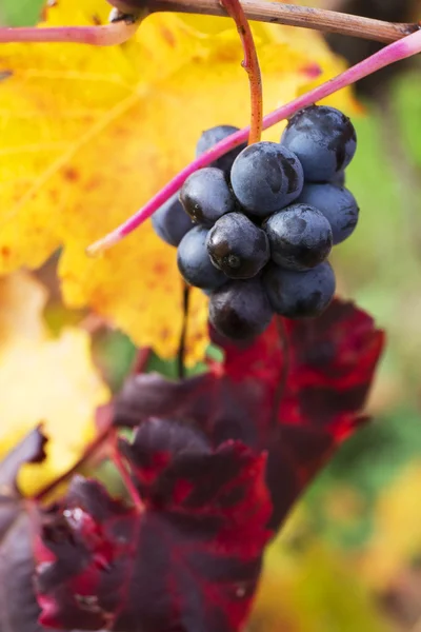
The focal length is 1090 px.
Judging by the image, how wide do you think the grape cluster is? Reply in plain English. Probably around 45 mm.
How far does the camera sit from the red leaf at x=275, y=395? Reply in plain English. Roughly 271 mm from the viewpoint.
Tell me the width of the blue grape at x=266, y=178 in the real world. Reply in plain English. 13 mm wide.
